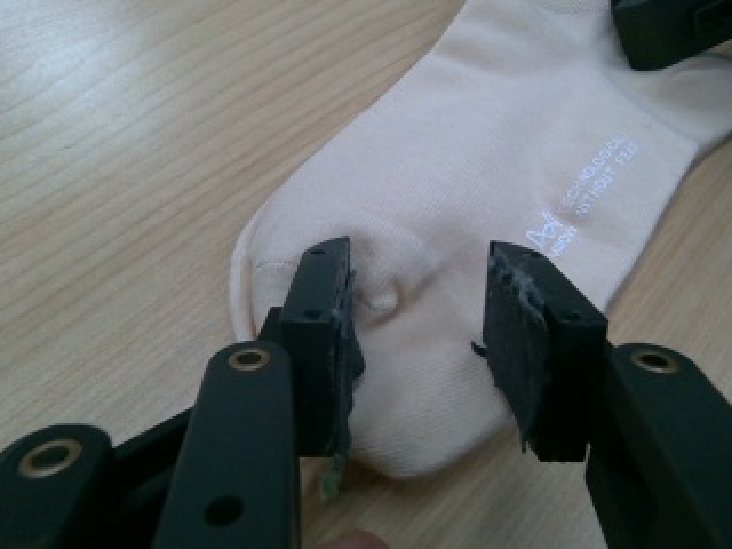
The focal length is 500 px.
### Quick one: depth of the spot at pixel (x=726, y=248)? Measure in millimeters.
139 mm

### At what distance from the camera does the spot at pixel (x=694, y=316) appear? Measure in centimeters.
12.6 cm

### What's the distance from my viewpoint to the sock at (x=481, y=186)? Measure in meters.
0.117 m

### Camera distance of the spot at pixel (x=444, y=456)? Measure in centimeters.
10.0 cm

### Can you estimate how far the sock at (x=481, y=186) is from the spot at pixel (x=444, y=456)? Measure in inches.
2.4 in

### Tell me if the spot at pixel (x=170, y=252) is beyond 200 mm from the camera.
nope

